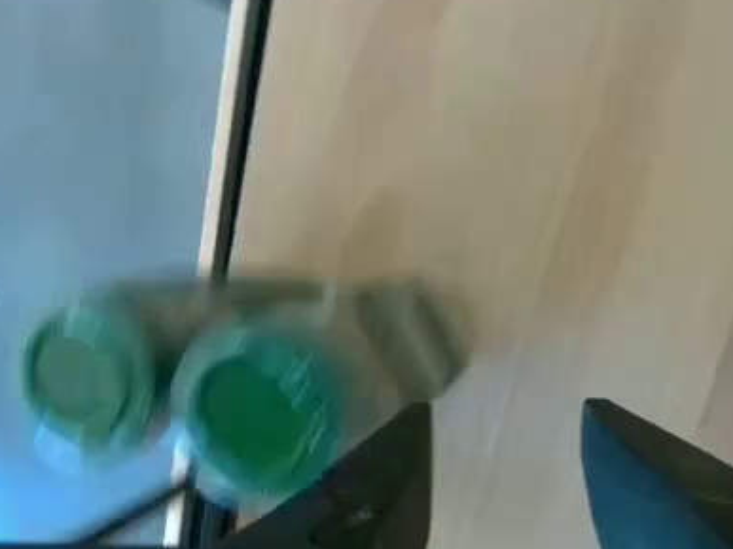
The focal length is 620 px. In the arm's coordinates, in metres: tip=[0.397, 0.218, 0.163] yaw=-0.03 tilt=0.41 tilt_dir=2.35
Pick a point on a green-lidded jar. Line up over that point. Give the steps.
Green-lidded jar: at (91, 358)
Going straight down, the gripper lands at: (576, 350)
Offset right in the image ~ -0.102 m
Offset up in the image ~ 0.008 m
Image right, in the arm's axes = (cos(yaw), sin(yaw)) = (cos(-0.03), sin(-0.03)) = (1.000, -0.030)
Image up, in the arm's axes = (-sin(yaw), cos(yaw)) = (0.030, 1.000)
Move = offset right * image right + offset up * image up = -0.102 * (1.000, -0.030) + 0.008 * (0.030, 1.000) = (-0.102, 0.011) m
Target = tip + move = (0.397, 0.218) + (-0.102, 0.011) = (0.295, 0.229) m
Distance to move = sqrt((-0.102)**2 + 0.011**2) = 0.103 m
Already lined up (within 0.02 m)? 0.103 >= 0.02, so no
